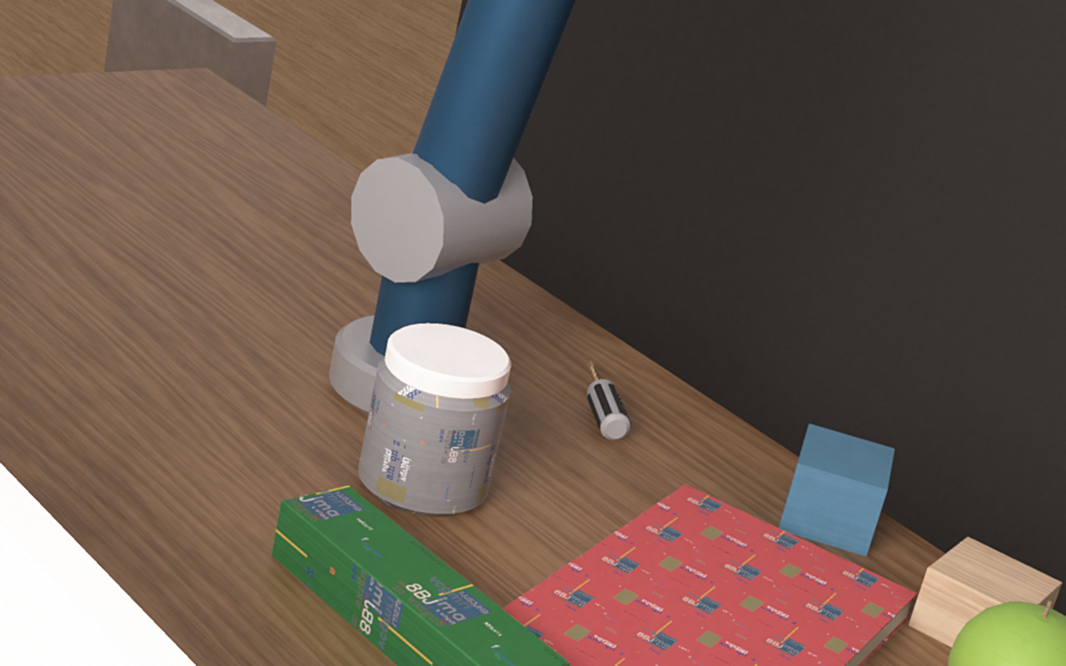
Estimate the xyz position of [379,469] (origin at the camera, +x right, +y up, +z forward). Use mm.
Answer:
(-94, -84, 1214)

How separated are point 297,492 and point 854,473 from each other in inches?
14.18

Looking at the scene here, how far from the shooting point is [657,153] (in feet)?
6.30

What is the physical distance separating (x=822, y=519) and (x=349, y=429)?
31.6 centimetres

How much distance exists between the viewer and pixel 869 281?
5.715ft

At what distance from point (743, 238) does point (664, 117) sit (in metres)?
0.15

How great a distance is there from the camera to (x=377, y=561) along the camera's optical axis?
108.8 centimetres

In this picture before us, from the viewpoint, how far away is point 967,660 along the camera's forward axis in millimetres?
1101

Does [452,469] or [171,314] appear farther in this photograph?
[171,314]

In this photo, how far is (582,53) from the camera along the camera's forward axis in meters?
1.98

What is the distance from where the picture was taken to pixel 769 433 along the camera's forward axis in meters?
1.85

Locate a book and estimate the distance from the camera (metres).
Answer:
[711, 595], 1.169 metres

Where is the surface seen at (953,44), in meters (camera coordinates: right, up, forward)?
(0.350, 0.240, 1.644)

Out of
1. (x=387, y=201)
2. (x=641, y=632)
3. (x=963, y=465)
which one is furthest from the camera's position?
(x=963, y=465)

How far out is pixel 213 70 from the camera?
239.3cm

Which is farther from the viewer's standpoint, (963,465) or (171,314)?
(963,465)

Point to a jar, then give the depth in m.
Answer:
(435,419), 1.187 m

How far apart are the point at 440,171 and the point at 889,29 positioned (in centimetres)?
57.8

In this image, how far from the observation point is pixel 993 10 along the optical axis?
161.1cm
